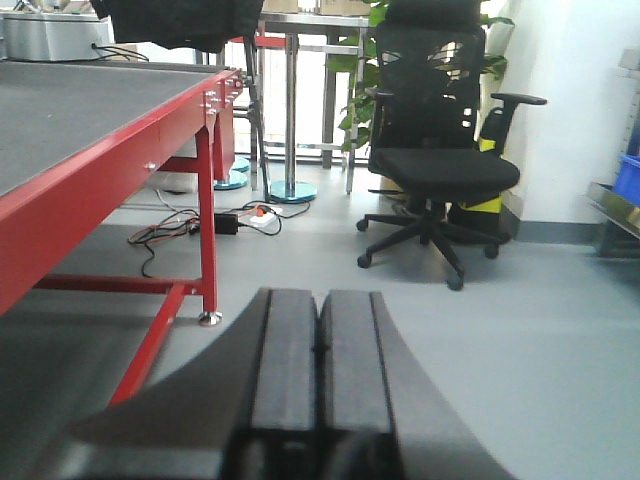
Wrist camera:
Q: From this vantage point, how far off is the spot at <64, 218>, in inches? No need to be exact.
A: 24
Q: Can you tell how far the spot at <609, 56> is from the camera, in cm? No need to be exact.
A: 203
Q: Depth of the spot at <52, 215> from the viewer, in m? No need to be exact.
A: 0.58
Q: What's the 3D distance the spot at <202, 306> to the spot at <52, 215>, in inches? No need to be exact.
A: 47
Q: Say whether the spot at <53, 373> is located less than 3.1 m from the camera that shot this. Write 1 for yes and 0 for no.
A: 1
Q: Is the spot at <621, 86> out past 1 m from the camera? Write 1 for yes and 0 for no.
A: 1
